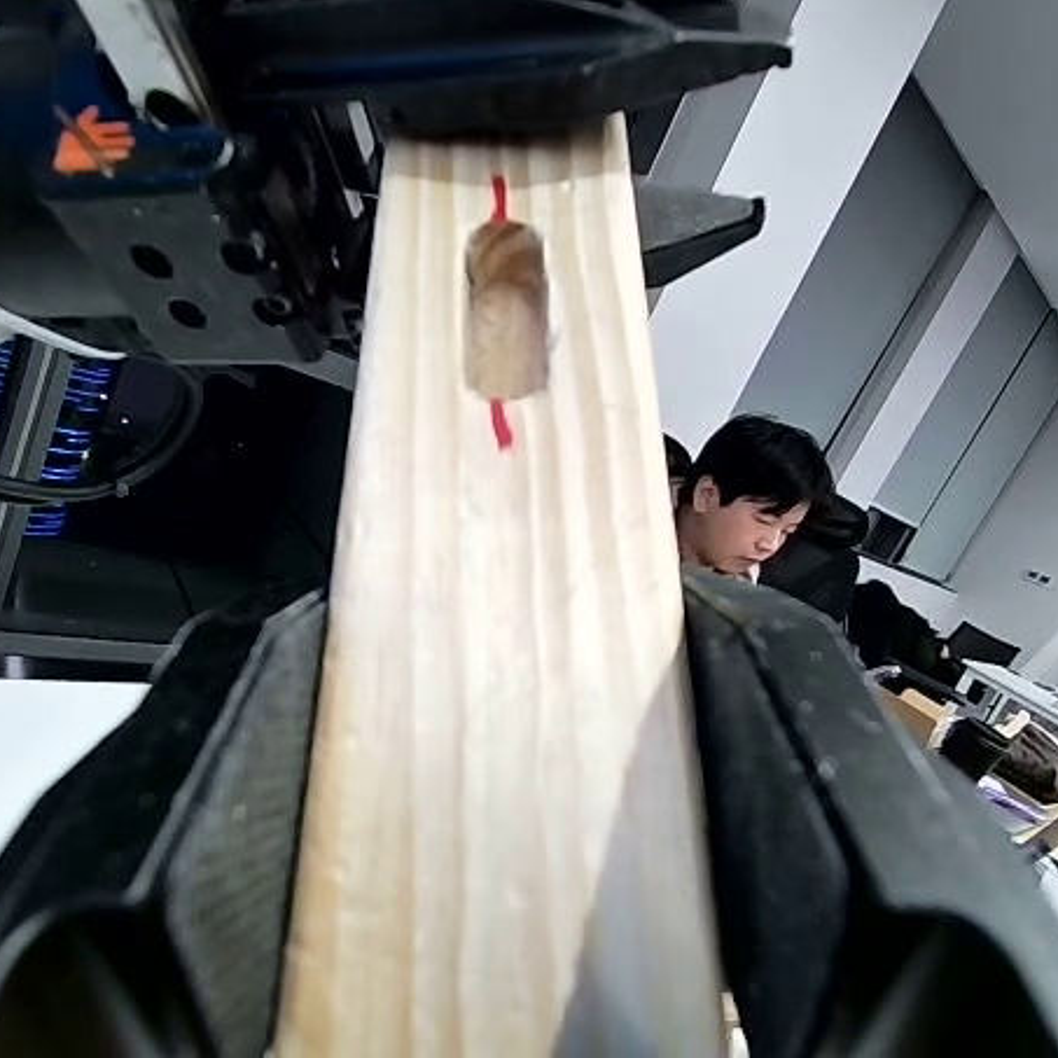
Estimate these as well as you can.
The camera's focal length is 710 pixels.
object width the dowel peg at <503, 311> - 1 cm
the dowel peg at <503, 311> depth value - 10 cm
